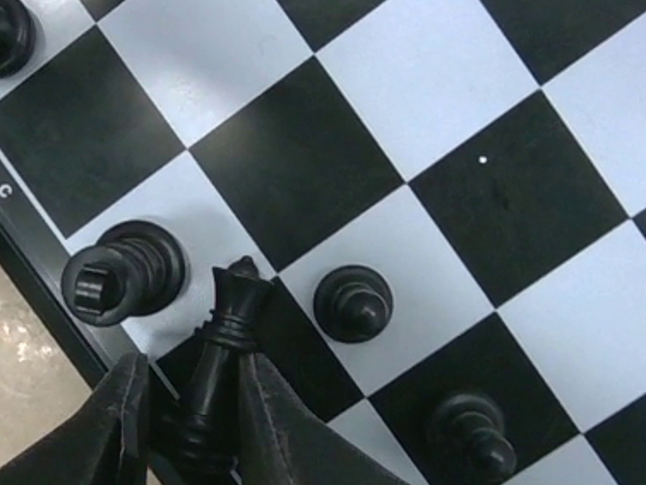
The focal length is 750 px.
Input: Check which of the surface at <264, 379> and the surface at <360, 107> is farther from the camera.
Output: surface at <360, 107>
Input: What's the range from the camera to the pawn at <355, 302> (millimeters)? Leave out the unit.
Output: 147
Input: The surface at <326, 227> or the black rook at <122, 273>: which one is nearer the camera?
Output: black rook at <122, 273>
